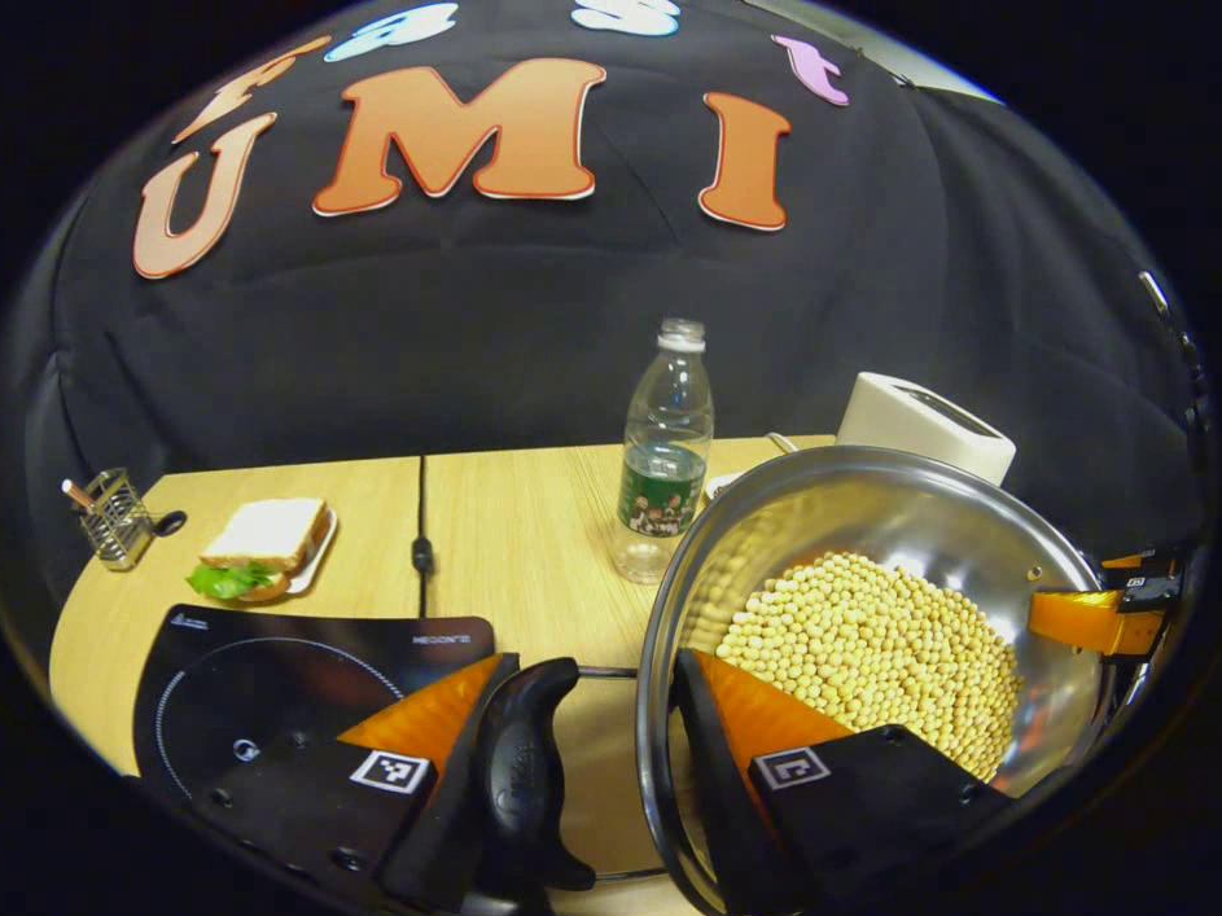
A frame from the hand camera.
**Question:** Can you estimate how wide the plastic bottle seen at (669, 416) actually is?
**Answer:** Best guess: 5.9 centimeters.

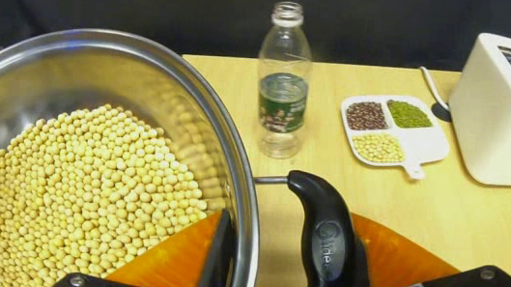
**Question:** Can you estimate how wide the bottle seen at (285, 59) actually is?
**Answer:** Best guess: 5.3 centimeters.

